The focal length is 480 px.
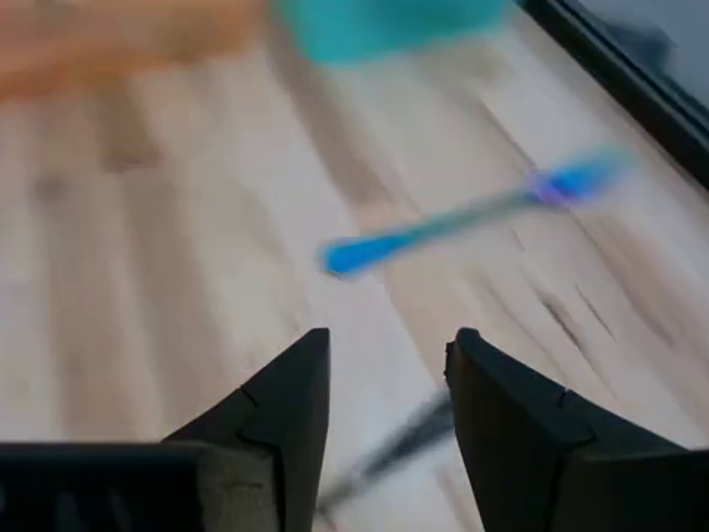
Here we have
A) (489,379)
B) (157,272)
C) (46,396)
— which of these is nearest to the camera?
(489,379)

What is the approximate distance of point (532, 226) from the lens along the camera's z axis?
293mm

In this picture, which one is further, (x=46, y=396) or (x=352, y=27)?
(x=352, y=27)

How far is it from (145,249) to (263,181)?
0.271 ft

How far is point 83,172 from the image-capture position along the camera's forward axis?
0.30m

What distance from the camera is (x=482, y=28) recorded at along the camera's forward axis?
0.39 metres

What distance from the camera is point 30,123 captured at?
1.049ft

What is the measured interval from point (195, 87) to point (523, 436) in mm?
346

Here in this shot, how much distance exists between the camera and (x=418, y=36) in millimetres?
370

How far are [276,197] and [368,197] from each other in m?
0.06

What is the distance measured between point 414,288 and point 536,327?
6.8 cm

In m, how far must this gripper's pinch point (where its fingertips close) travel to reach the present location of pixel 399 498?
0.13

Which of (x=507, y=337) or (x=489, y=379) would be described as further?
(x=507, y=337)

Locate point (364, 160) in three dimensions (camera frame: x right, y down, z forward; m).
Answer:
(0.006, -0.069, 0.316)

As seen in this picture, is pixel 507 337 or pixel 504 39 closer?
pixel 507 337

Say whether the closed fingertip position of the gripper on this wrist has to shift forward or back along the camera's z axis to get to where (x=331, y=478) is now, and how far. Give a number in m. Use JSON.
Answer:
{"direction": "forward", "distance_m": 0.105}

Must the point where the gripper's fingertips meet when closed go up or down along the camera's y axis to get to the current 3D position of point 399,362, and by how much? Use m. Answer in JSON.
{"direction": "down", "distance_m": 0.030}

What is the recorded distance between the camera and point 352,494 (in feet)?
0.69

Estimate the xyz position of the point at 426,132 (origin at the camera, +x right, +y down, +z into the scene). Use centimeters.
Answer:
(4.9, -9.2, 33.2)

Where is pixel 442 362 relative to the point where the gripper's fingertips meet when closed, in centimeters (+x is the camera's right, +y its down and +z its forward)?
(3.7, 3.0, 13.6)

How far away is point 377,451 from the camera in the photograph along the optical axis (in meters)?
0.22

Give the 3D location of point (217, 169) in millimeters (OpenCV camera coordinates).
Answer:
(-88, -62, 306)

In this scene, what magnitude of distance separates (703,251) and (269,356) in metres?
0.26

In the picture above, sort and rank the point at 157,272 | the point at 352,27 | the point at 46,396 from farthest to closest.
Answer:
the point at 352,27 → the point at 157,272 → the point at 46,396

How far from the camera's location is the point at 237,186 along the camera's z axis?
29.9 cm

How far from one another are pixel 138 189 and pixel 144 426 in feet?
0.48

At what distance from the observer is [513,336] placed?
255 mm
